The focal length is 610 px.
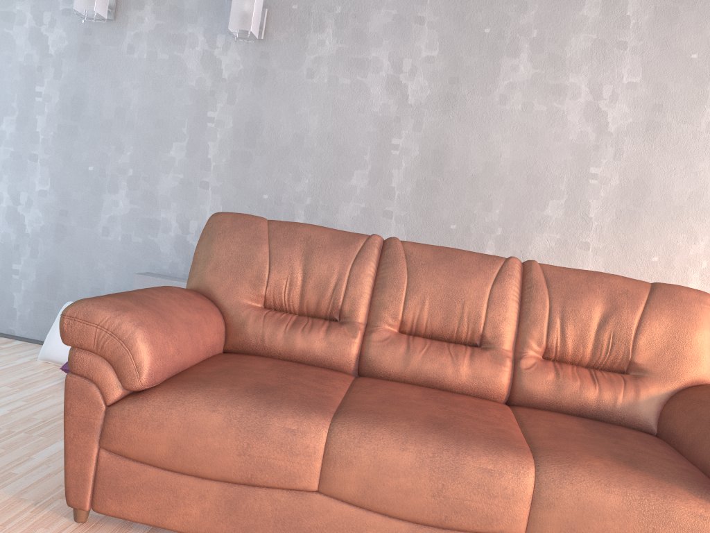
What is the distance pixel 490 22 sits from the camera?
325 centimetres

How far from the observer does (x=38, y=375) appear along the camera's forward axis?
3.06m

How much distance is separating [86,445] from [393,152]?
2181 mm

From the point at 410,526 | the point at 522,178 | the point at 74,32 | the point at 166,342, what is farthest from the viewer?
the point at 74,32

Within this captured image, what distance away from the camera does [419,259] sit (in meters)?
2.39

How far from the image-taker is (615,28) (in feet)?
10.4

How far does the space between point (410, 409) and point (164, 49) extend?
2.62 m

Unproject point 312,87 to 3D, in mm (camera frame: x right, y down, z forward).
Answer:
(-234, -985, 3381)

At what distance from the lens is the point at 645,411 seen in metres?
2.14

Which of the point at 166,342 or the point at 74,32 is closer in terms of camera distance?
the point at 166,342

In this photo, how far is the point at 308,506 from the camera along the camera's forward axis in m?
1.68

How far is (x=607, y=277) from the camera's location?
7.76 ft

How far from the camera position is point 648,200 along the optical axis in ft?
10.5

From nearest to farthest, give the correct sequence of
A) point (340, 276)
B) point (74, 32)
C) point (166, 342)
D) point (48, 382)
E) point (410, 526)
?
point (410, 526), point (166, 342), point (340, 276), point (48, 382), point (74, 32)

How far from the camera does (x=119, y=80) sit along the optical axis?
11.5ft

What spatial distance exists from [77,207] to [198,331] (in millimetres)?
1914

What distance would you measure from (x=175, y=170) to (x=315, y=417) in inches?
87.6

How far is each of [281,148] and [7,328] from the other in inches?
77.6

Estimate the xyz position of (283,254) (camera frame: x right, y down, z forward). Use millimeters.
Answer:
(-280, -47, 2401)

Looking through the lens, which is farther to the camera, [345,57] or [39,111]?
[39,111]

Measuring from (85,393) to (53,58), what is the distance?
2.59 meters

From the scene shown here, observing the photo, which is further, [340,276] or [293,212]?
[293,212]

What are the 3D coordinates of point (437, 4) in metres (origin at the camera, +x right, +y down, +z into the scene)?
(0.44, -1.40, 3.28)
